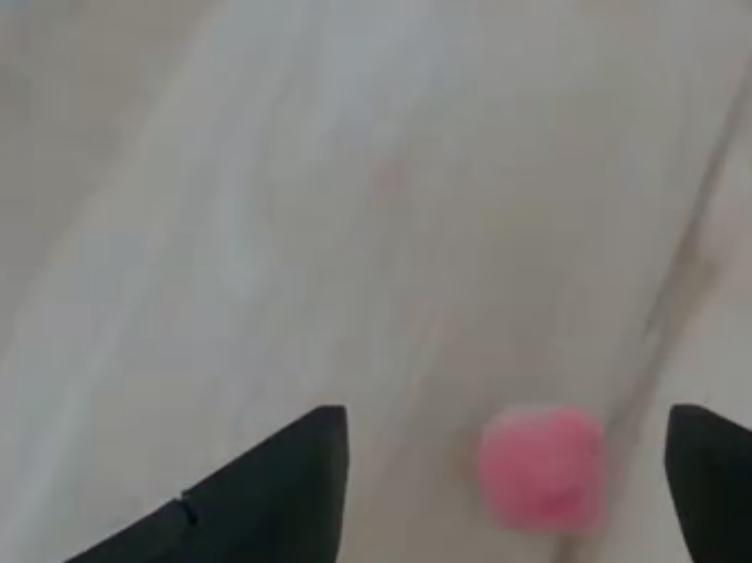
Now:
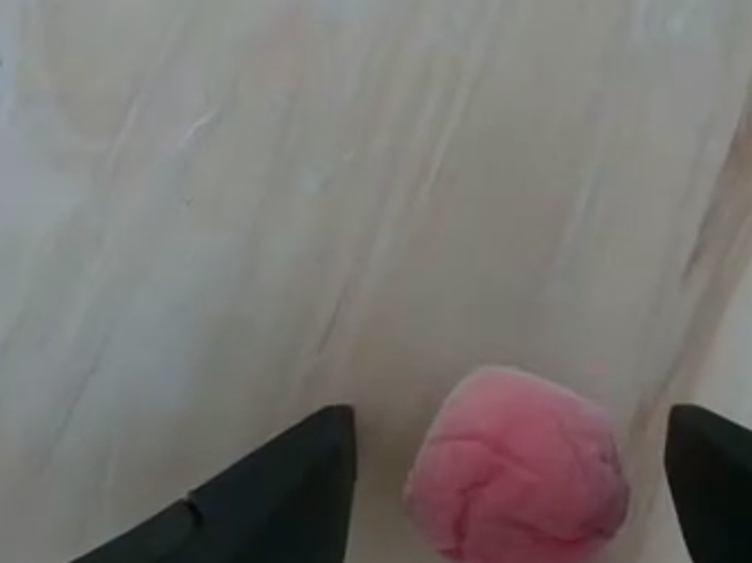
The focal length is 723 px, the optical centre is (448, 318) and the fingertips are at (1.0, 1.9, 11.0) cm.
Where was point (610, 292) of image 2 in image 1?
[593, 342]
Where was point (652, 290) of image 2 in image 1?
[621, 341]
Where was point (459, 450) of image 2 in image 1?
[499, 453]
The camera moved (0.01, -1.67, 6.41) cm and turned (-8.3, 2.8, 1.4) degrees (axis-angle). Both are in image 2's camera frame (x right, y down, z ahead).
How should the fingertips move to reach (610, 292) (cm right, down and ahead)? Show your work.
Same point in image 1: (593, 342)
Lens distortion: small
Corrected for the turn = (593, 342) rotated by (8.3, -2.8, -1.4) degrees = (557, 234)
Parallax in y = 234 - 292 = -58 px
Pixels from centre = 234 - 318 = -84 px
Depth = (focal length × move down - pixels from centre × move ahead) / parallax = (723 × (-1.67) - (-84) × 6.41) / (-58) = (-1207.41 - (-538.44)) / (-58) = -668.97 / (-58) = 11.5 cm
Right of the camera = (x - centre x) × depth / focal length = (610 - 448) × 11.5 / 723 = 2.6 cm
Down from the camera = (y - centre y) × depth / focal length = (292 - 318) × 11.5 / 723 = -0.4 cm
Offset = (right, down, depth) - fingertips = (2.6, -0.4, 11.5) - (1.0, 1.9, 11.0) = (1.6, -2.3, 0.5) cm
Between the fingers? no
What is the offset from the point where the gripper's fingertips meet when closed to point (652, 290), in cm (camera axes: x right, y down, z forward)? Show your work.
Same point in image 1: (621, 341)
Lens distortion: small
Corrected for the turn = (621, 341) rotated by (8.3, -2.8, -1.4) degrees = (584, 232)
Parallax in x = 584 - 652 = -68 px
Pixels from centre = 584 - 448 = 136 px
Depth = (focal length × move right - pixels from centre × move ahead) / parallax = (723 × 0.01 - 136 × 6.41) / (-68) = (7.23 - 871.76) / (-68) = -864.53 / (-68) = 12.7 cm
Right of the camera = (x - centre x) × depth / focal length = (652 - 448) × 12.7 / 723 = 3.6 cm
Down from the camera = (y - centre y) × depth / focal length = (290 - 318) × 12.7 / 723 = -0.5 cm
Offset = (right, down, depth) - fingertips = (3.6, -0.5, 12.7) - (1.0, 1.9, 11.0) = (2.6, -2.4, 1.7) cm
Between the fingers? no
